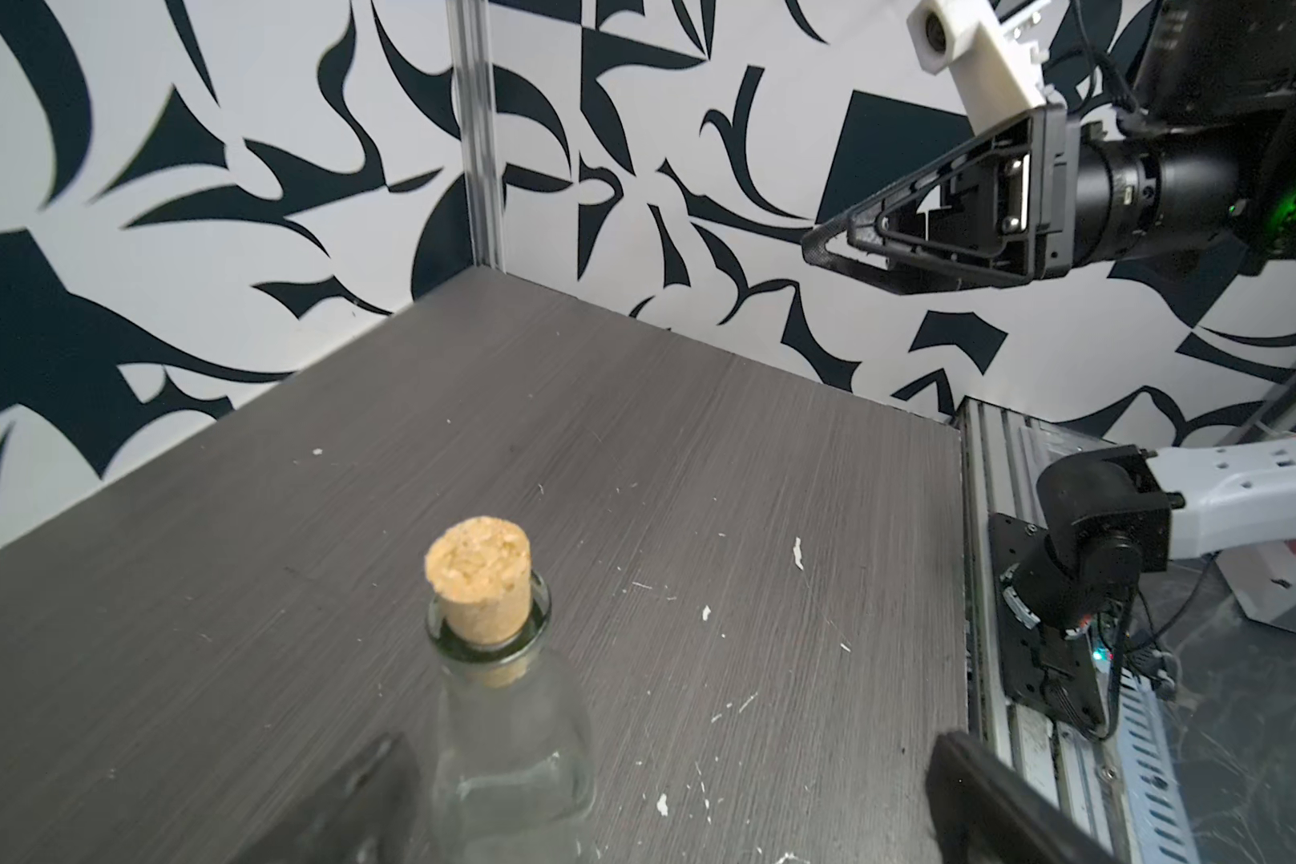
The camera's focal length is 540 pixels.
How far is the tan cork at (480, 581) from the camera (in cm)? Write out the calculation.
Actual size ≈ 2.4 cm
Edges: (429, 583), (528, 580)
Size in pixels = √((528 - 429)² + (583 - 580)²) = 99 px
Depth = focal length × actual size / size in pixels = 540 × 2.4 / 99 = 13.1 cm
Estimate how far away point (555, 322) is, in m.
0.743
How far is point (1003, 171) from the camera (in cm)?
24.4
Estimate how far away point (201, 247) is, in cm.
47.5
